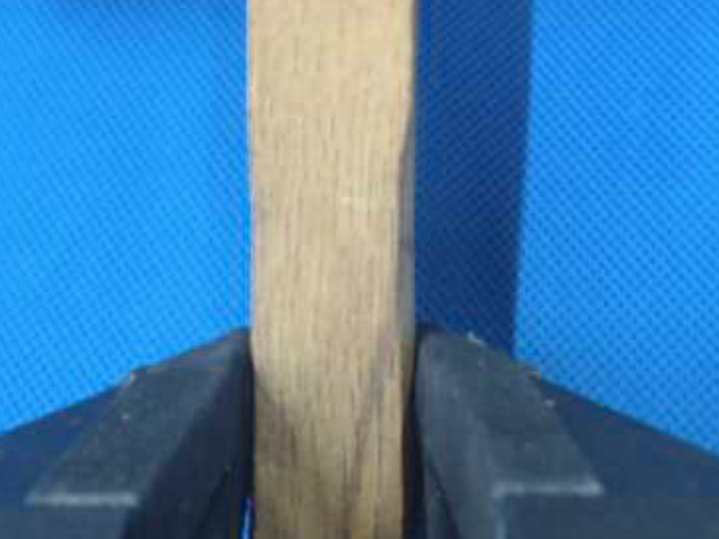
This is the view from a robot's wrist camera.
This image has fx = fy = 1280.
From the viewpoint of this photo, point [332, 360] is 14 cm away.
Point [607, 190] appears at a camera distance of 16 cm.
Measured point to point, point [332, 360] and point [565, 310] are 3 cm apart.
